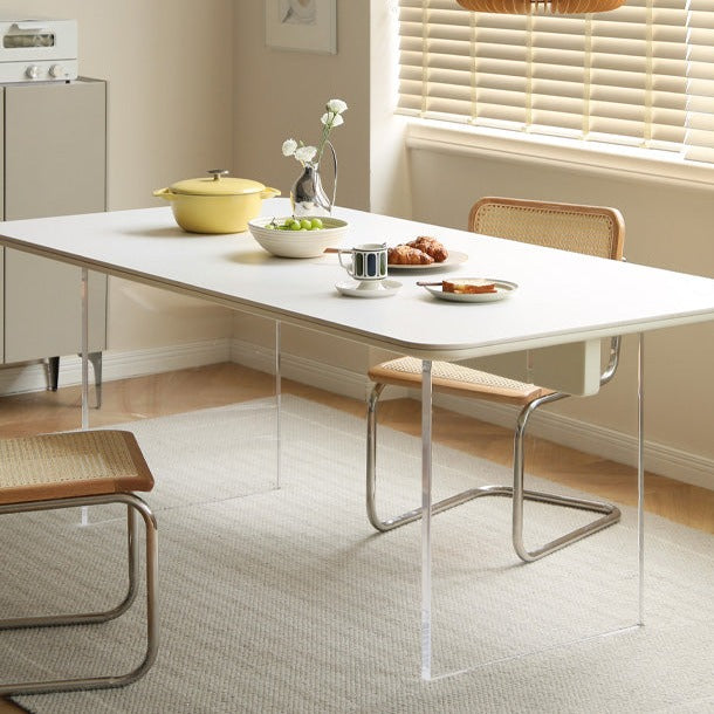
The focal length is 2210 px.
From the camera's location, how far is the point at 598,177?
21.1ft

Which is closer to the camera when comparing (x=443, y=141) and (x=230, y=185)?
(x=230, y=185)

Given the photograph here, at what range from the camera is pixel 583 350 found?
160 inches

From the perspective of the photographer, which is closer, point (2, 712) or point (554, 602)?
point (2, 712)

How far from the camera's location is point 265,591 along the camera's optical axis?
4933mm

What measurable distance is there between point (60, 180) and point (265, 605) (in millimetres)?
2559

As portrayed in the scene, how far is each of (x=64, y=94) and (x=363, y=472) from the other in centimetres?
160

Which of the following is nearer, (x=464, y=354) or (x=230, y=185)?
(x=464, y=354)

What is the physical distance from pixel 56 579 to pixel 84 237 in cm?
80

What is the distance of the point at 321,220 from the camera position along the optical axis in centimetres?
514

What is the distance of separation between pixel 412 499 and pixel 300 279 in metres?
1.50

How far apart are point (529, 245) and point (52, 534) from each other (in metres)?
1.41

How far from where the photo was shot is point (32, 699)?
4140 millimetres

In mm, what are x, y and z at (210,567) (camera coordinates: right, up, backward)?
(-345, -493, -5180)

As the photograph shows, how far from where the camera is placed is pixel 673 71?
241 inches

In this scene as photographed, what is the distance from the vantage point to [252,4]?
8.04m

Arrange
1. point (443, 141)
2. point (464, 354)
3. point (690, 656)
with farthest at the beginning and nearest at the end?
point (443, 141) > point (690, 656) > point (464, 354)

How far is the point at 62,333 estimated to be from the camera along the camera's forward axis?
23.7 feet

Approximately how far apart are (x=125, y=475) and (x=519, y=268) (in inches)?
44.4

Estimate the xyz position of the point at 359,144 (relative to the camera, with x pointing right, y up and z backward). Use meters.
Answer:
(0.01, 0.72, -7.45)

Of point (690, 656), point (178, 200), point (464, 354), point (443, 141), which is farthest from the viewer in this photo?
point (443, 141)

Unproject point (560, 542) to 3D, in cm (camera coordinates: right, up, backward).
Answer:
(49, -45, -535)

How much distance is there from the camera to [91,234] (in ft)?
17.1
